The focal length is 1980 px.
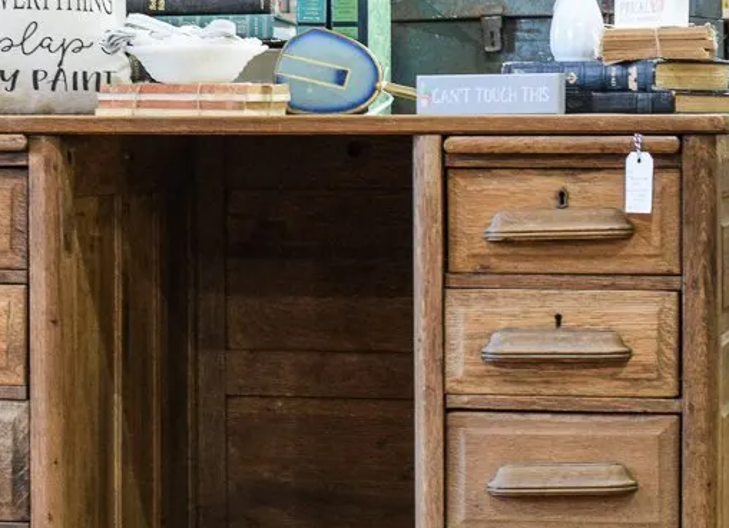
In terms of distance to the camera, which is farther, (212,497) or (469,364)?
(212,497)

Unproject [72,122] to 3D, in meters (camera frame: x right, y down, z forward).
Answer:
(-0.38, -0.18, 2.57)

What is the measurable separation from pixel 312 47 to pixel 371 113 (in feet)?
0.39

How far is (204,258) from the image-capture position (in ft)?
10.1

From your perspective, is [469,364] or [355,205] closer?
[469,364]

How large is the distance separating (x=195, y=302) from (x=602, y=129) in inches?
33.4

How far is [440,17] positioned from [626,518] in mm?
1089

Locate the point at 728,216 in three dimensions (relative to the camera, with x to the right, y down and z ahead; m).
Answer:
(0.48, -0.06, 2.63)

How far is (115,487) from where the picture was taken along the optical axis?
111 inches

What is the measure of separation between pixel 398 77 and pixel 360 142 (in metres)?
0.35

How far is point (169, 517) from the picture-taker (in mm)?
3034

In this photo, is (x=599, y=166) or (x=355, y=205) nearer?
(x=599, y=166)

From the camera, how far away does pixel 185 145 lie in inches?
121

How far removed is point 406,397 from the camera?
10.0ft

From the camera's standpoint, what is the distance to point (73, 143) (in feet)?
8.68

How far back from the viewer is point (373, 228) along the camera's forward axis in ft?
10.00

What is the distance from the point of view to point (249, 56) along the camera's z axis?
8.78 feet

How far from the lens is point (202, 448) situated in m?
3.11

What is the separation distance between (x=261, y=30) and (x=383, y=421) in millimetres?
640

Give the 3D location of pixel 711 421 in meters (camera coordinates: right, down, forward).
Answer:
(0.43, 0.20, 2.48)

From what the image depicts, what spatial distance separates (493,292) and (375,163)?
588 mm
